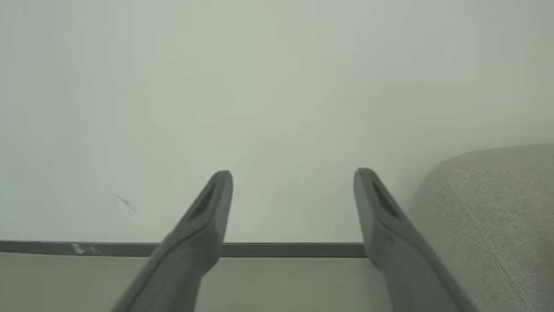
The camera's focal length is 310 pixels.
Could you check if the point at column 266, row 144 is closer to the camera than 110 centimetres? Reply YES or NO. YES
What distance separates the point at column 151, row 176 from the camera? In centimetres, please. 61.6 centimetres
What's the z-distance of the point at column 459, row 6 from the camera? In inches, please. 15.5 inches
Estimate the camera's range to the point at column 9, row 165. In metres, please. 0.646 metres
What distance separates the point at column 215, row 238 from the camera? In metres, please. 0.084 metres
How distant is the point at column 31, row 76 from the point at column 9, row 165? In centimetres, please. 25.0 centimetres
